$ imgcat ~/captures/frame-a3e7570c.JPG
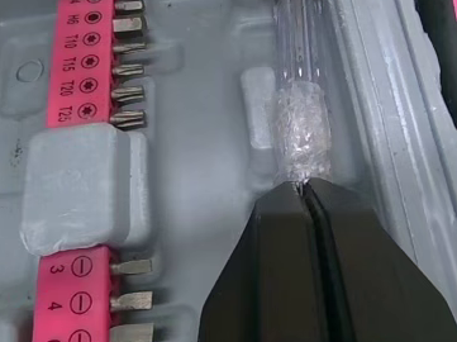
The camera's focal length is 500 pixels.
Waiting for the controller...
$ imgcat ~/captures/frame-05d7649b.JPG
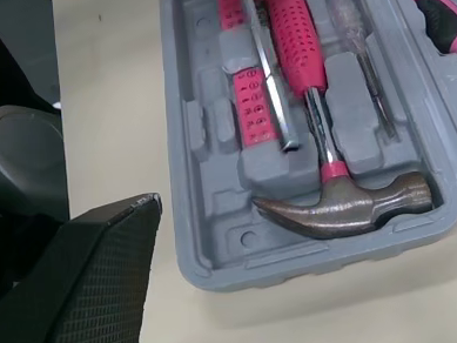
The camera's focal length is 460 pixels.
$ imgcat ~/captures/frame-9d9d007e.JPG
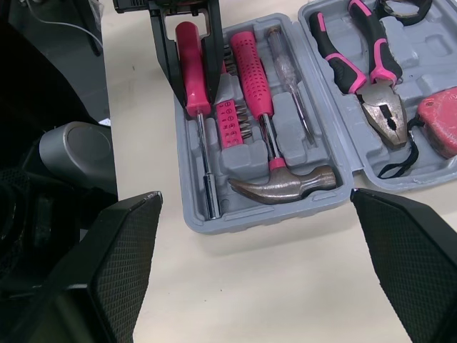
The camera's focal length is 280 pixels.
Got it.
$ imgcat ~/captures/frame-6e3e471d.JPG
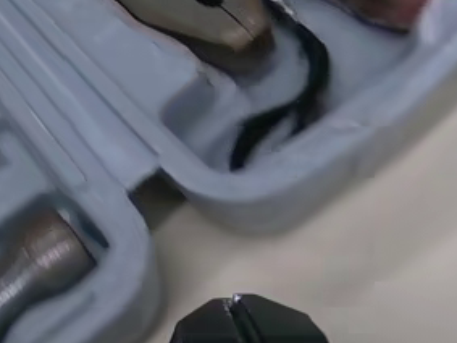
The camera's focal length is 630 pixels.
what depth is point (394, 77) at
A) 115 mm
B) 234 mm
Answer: A
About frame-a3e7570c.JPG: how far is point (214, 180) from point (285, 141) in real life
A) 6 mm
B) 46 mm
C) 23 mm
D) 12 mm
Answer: C
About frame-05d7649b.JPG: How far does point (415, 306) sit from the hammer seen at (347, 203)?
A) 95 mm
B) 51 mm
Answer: B
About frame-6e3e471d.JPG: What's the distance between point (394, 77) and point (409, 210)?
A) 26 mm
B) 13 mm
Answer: A
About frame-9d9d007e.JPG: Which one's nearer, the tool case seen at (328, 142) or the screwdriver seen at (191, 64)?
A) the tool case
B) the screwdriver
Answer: A
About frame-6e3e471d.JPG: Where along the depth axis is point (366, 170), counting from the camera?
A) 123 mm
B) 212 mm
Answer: A
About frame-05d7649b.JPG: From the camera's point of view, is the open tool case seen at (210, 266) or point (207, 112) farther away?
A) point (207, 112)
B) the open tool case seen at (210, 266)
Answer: A
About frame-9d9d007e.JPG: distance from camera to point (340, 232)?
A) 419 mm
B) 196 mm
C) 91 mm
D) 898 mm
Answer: B
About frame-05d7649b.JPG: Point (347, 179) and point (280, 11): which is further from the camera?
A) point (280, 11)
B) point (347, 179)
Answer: A
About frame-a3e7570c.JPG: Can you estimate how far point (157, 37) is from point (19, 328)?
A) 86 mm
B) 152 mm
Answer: A
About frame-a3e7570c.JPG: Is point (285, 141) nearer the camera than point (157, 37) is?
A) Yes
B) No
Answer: A
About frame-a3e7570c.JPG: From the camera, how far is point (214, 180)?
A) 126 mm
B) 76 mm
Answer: A
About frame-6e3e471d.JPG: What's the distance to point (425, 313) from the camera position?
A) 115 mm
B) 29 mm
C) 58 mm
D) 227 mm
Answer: A
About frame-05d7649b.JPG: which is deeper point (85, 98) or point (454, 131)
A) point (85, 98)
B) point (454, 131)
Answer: A
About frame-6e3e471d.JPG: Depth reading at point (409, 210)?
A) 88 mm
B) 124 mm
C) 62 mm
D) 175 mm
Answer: B
